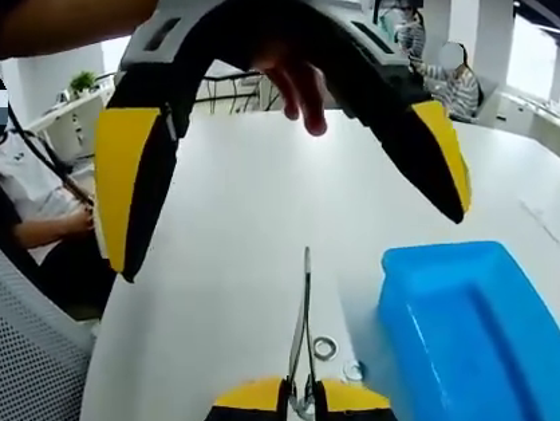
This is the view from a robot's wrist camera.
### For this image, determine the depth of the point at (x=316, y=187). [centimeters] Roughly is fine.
37

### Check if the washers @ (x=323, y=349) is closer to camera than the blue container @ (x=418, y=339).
no

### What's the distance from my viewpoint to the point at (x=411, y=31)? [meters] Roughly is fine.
1.50

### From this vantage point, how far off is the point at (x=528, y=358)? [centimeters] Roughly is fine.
13

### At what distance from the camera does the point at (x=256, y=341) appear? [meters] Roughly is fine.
0.19

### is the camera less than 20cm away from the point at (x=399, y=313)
yes

